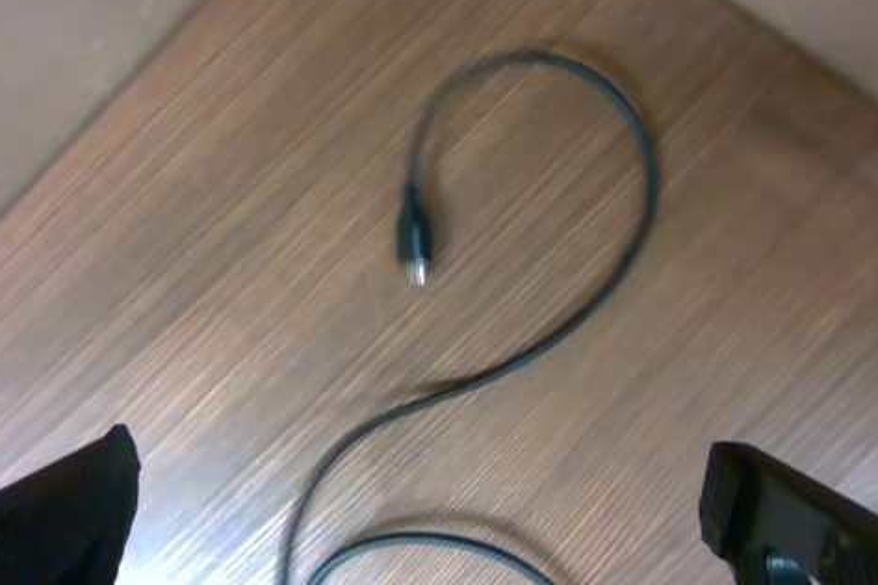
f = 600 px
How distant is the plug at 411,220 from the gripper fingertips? I estimate 236 mm.
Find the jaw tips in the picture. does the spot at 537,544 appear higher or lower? In the picture, the spot at 537,544 appears lower than the jaw tips.
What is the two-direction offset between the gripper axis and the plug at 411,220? Move 11 mm to the left and 50 mm down.
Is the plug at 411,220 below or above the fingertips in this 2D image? The plug at 411,220 appears above the fingertips in the 2D image.
